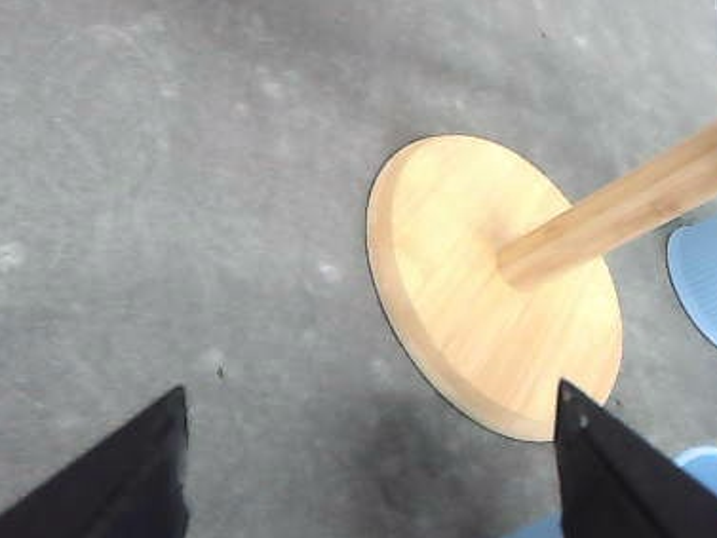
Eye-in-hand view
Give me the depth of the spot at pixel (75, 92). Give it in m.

0.320 meters.

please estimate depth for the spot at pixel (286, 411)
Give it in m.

0.317 meters.

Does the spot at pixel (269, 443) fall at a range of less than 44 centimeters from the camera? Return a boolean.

True

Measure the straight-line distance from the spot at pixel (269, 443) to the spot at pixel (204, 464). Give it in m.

0.026 meters.

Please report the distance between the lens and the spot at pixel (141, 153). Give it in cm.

32.7 centimeters.

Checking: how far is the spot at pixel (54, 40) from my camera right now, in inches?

12.8 inches.

